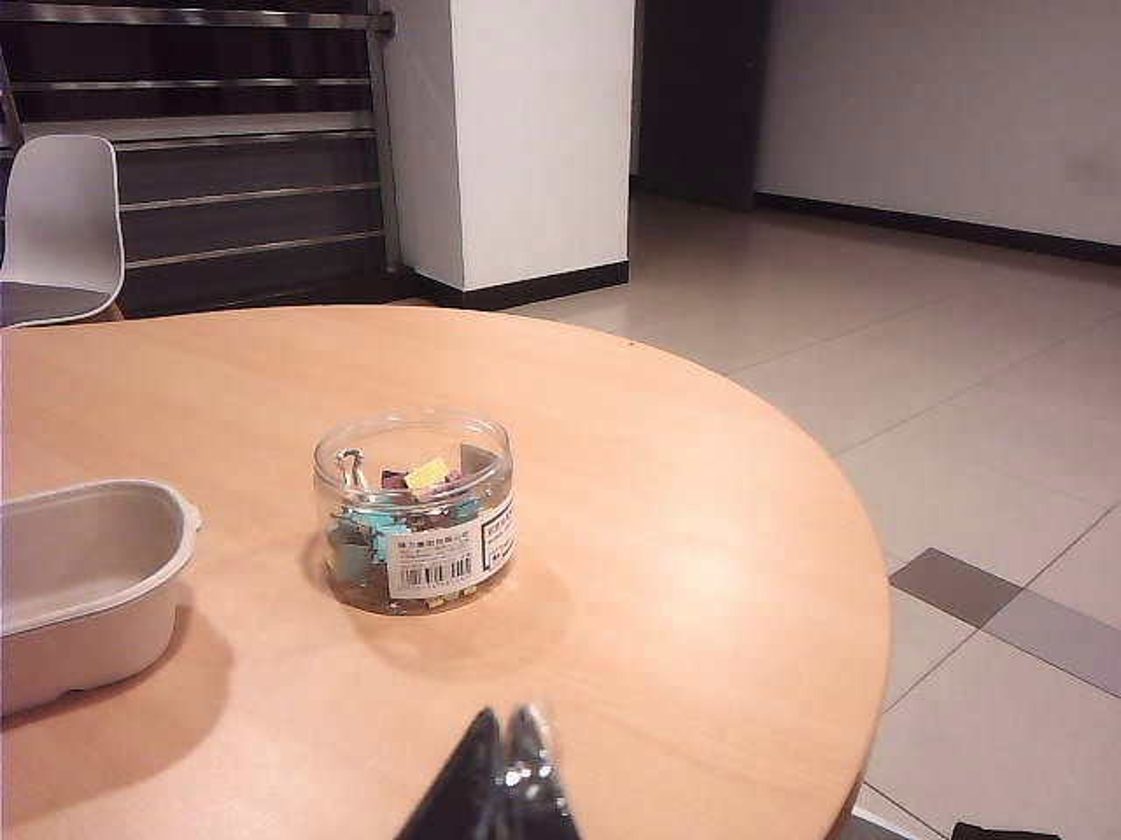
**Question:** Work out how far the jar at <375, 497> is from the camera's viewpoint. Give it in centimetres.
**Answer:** 36 cm

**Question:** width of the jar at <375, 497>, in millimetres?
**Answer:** 92 mm

